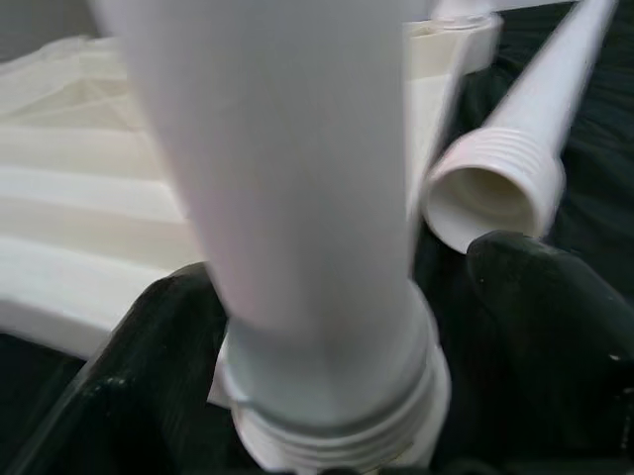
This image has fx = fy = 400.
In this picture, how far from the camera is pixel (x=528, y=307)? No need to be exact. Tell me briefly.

The estimated depth of pixel (x=528, y=307) from the camera is 3 in.

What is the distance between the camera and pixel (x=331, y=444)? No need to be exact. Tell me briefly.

From the viewpoint of this photo, pixel (x=331, y=444) is 3 in away.

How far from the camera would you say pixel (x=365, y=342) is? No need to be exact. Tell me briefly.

In this image, the depth of pixel (x=365, y=342) is roughly 3 in.

